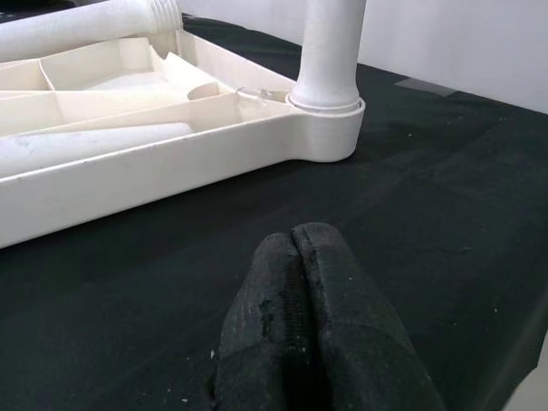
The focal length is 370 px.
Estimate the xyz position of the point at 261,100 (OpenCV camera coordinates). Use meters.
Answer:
(-0.009, -0.074, 0.262)

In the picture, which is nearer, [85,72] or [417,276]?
[417,276]

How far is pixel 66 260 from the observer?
157mm

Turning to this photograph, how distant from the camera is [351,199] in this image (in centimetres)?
23.9

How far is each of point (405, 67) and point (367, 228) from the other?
0.321 meters

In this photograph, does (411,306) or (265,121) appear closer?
(411,306)

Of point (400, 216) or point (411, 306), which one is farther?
point (400, 216)

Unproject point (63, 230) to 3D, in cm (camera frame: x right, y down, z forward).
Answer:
(-10.2, 1.2, 17.9)

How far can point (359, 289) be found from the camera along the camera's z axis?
0.209 ft

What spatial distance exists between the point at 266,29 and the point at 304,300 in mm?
632

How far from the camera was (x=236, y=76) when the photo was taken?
0.335 metres

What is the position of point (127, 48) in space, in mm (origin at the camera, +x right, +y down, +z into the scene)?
(-154, -165, 385)

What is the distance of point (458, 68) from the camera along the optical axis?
0.414 metres

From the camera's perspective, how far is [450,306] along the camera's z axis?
0.175 metres

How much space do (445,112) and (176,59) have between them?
269 millimetres

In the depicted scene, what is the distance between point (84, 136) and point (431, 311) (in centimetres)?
21.0

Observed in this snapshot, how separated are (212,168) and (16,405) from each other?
0.141 meters

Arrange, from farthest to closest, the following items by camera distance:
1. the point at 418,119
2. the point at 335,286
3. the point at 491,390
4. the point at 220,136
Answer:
the point at 418,119, the point at 220,136, the point at 491,390, the point at 335,286

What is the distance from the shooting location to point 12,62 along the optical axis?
0.346 meters

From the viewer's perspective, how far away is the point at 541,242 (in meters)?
0.214

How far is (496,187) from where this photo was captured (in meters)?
0.258

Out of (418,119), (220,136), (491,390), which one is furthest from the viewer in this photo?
(418,119)
